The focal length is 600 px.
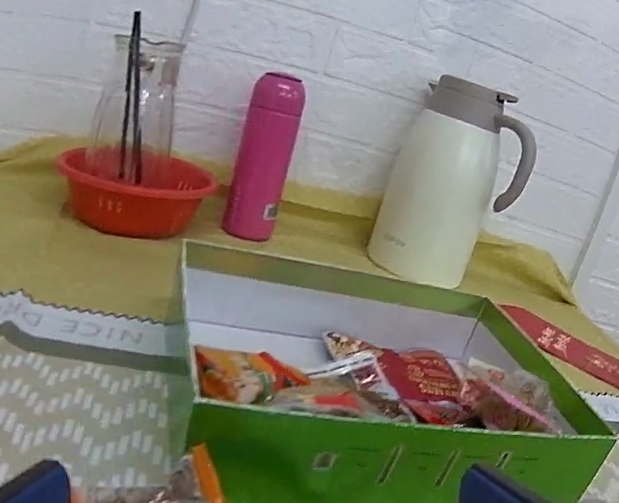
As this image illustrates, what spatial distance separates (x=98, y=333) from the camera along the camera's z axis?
429mm

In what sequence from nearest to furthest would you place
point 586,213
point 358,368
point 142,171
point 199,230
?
point 358,368, point 142,171, point 199,230, point 586,213

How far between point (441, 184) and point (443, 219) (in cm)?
4.3

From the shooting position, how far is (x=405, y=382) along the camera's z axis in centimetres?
45.6

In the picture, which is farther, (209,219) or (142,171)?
(209,219)

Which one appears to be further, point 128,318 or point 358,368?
point 128,318

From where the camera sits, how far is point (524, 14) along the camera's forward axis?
774mm

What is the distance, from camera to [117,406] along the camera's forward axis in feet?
1.17

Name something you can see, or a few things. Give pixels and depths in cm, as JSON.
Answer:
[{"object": "green box", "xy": [395, 467], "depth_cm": 31.2}]

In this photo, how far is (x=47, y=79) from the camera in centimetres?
70.2

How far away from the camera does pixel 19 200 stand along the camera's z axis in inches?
25.02

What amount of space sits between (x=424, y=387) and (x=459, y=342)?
0.345 feet

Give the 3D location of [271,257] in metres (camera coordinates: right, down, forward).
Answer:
(-0.030, 0.004, 0.479)

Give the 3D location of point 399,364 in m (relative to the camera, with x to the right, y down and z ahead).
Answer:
(0.073, 0.090, 0.478)

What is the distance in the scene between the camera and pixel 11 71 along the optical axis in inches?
27.10

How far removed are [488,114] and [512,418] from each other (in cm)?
44.8

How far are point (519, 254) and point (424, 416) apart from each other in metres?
0.57

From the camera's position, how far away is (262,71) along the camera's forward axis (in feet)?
2.47
